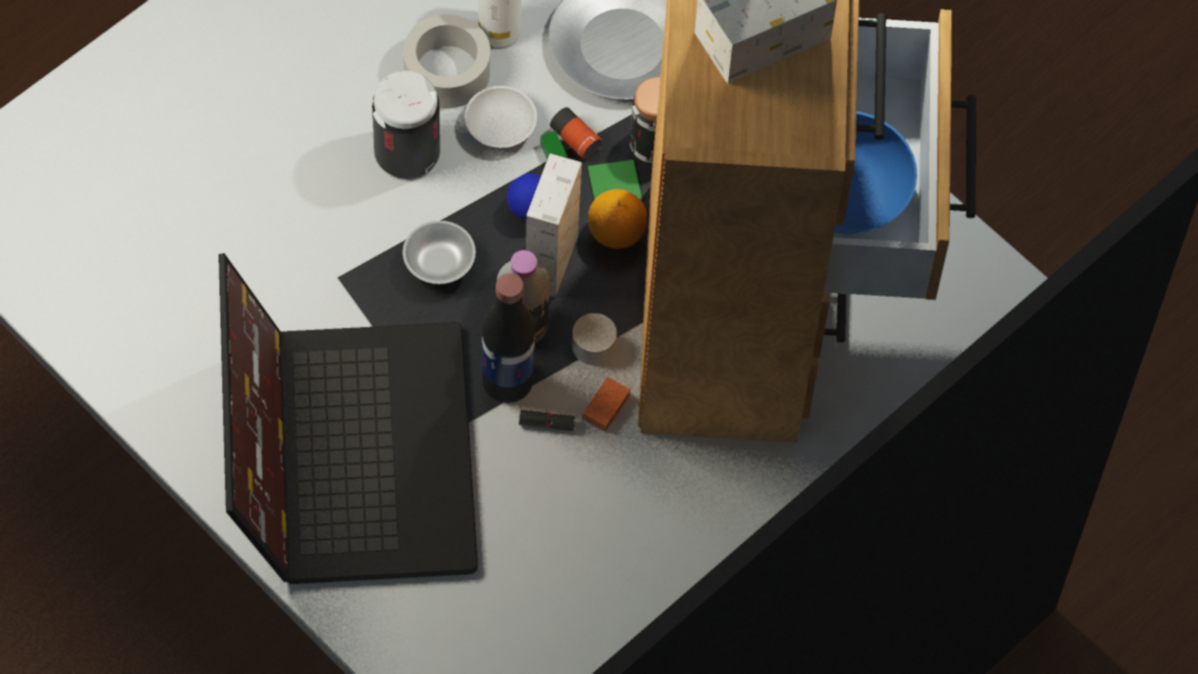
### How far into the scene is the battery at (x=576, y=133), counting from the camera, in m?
About 4.37 m.

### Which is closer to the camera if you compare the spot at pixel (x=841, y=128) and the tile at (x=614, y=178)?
The spot at pixel (x=841, y=128).

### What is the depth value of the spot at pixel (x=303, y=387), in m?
About 4.22 m.

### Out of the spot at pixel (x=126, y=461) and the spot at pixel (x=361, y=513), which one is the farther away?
The spot at pixel (x=126, y=461).

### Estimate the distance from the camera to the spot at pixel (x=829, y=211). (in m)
About 3.74 m.

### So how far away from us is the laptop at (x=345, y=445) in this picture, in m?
About 4.18 m.

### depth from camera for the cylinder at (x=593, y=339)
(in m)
About 4.23 m.

